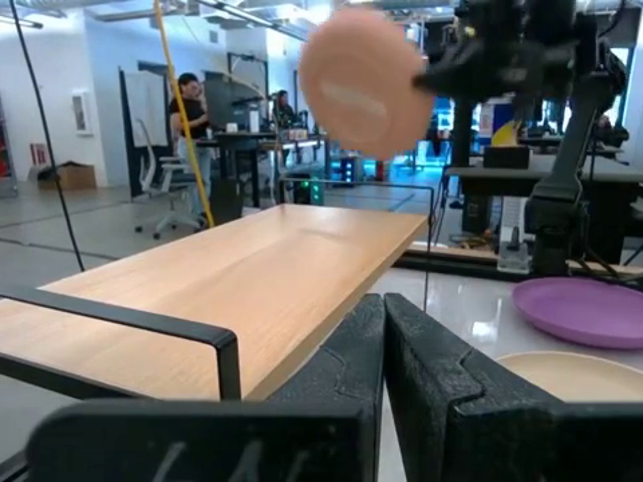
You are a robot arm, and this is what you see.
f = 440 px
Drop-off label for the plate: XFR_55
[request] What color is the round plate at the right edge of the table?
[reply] It's purple.
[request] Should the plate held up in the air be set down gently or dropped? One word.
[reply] Gently
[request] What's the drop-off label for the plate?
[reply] XFR_55
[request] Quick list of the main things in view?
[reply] wooden shelf, plates, gripper fingers, robot arm, people, office chair
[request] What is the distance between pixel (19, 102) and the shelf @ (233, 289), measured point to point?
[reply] ~641.9 centimetres
